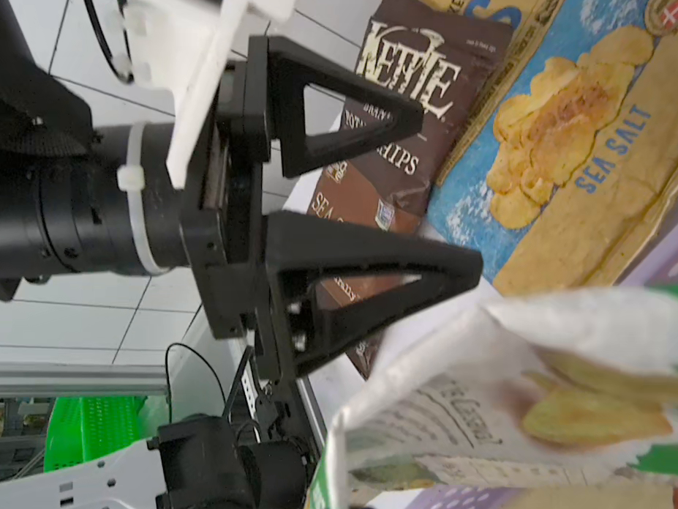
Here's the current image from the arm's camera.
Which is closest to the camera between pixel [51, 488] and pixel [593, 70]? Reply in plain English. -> Pretty sure it's pixel [593, 70].
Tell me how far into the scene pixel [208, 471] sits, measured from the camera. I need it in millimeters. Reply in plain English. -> Roughly 399 mm.
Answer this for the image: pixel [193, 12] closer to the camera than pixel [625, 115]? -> yes
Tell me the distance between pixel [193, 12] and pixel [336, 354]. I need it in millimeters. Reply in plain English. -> 122 mm or so.
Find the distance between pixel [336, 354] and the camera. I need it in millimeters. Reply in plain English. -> I'd say 195 mm.
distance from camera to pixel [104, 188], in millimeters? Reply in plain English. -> Approximately 175 mm.
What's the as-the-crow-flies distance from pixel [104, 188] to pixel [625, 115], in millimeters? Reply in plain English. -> 283 mm
